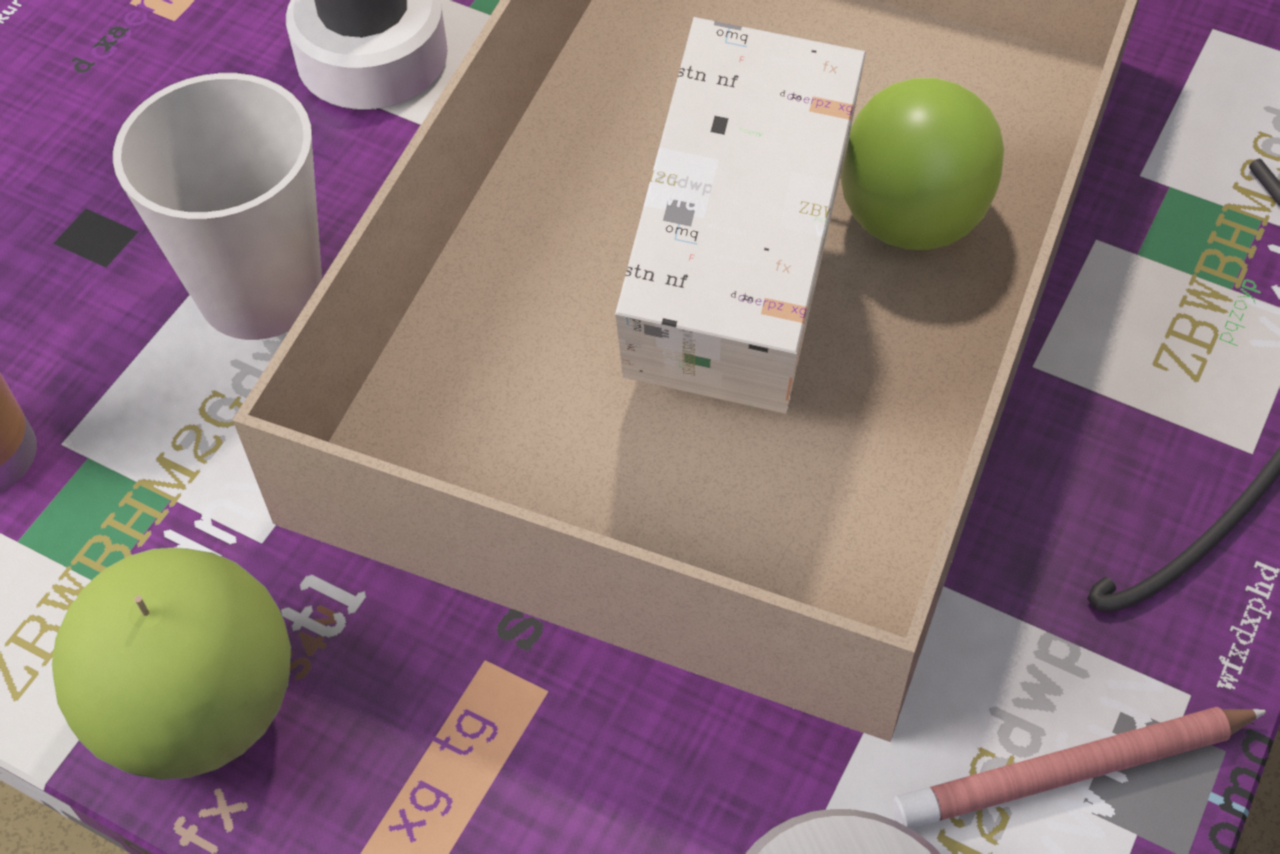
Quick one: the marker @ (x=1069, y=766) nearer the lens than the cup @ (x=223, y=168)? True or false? true
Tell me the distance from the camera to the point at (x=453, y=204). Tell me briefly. About 0.754 m.
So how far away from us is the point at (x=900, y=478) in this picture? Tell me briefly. Approximately 0.688 m.
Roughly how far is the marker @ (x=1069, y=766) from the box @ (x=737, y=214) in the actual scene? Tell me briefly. Around 0.235 m, point to point.
